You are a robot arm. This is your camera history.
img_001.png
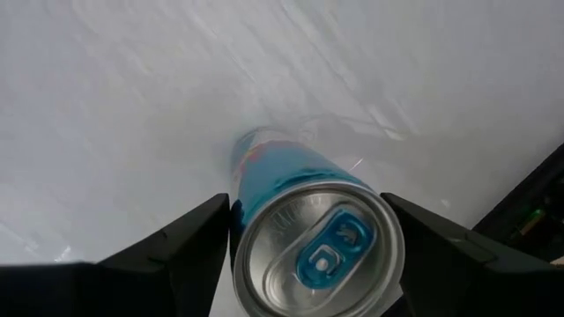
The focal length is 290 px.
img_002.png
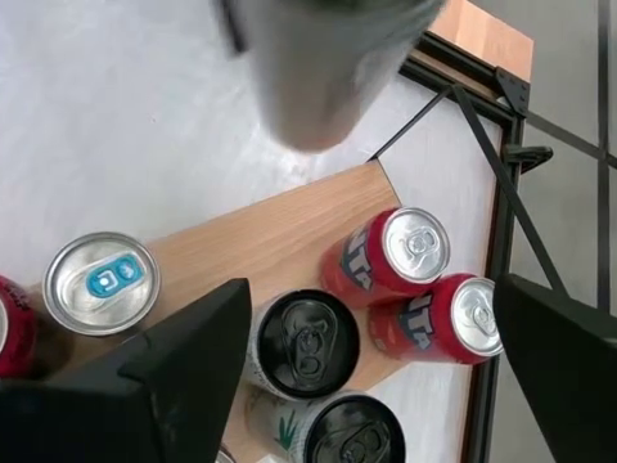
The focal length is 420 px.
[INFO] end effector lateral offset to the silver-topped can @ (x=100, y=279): left: 12.4 centimeters
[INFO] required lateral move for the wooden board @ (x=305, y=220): left
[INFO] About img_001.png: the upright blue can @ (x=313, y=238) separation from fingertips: 2.6 centimeters
